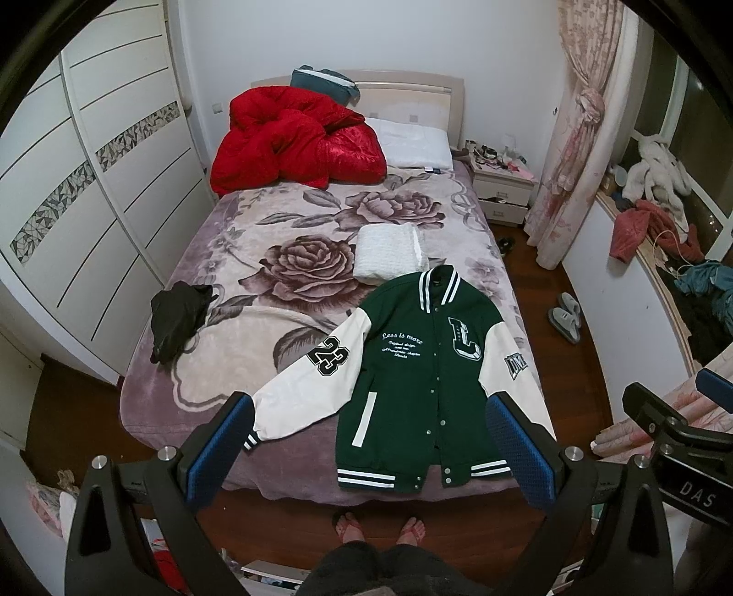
### What's the depth of point (345, 162) in this frame (cm)?
122 centimeters.

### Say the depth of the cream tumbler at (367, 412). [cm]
I don't see any cream tumbler in this image.

